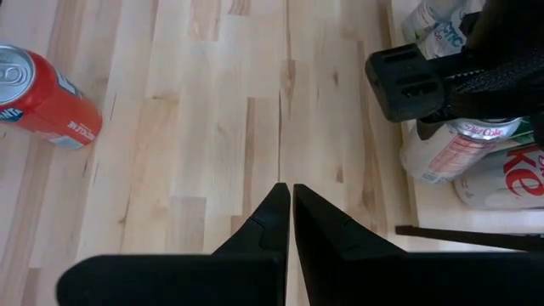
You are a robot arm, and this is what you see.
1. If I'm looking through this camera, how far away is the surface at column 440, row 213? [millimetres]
327 millimetres
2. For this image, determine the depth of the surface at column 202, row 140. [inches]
13.8 inches
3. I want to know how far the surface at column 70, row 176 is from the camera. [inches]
12.4 inches
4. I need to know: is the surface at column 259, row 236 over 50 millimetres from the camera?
yes
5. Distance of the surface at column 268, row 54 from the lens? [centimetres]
39.4 centimetres
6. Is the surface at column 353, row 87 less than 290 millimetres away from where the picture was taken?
no
